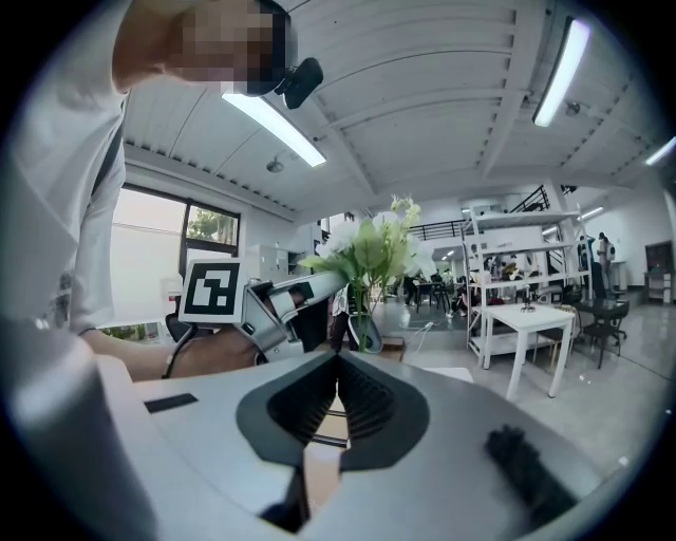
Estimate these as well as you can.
**Estimate the camera's range to the point at (238, 176). I need it in m.**
roughly 2.03 m

**What's the camera depth reading for the point at (283, 144) (m)?**
roughly 1.60 m

**depth of the point at (312, 203)
I need it in m.**
roughly 3.18 m

**Q: distance between the point at (283, 144) and the point at (238, 176) (m)?**
roughly 1.00 m

**How far does the camera sit from the point at (203, 216) (m)?**
roughly 2.06 m

**How far is the point at (408, 189) from me, looking through this camera (m)?**
roughly 2.46 m

**Find the distance between the point at (469, 152) and the camera. I need it in m.**
roughly 1.60 m

**Estimate the true distance between the point at (214, 237) and the point at (408, 189). I need it in m.**
roughly 3.43 m

